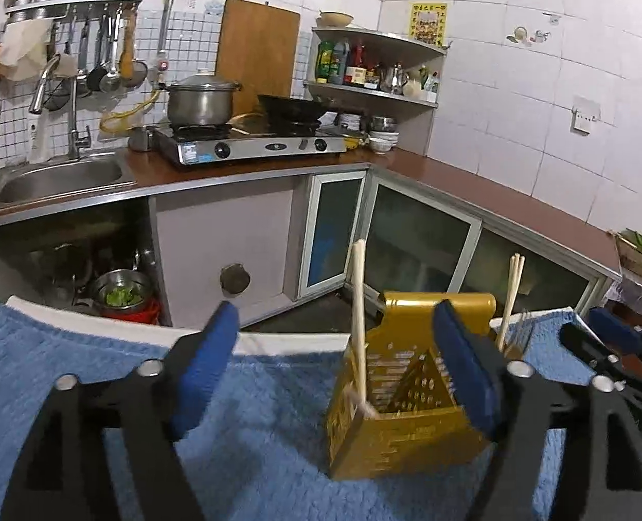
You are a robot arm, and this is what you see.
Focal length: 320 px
Depth comparison between the yellow perforated utensil holder at 400,416 and the surface at 306,21: which is farther? Reply in plain English.
Comparing the surface at 306,21 and the yellow perforated utensil holder at 400,416, the more distant object is the surface at 306,21.
what is distance between the surface at 518,199 and the yellow perforated utensil holder at 400,416
Reply in plain English.
The actual distance between the surface at 518,199 and the yellow perforated utensil holder at 400,416 is close to 1.35 meters.
what depth is the surface at 518,199 at
Reply in plain English.
The surface at 518,199 lies at roughly 1.19 meters from the camera.
Between the surface at 170,30 and the surface at 306,21, what's the distance? Reply in plain English.
Going straight from the surface at 170,30 to the surface at 306,21 covers 0.74 meters.
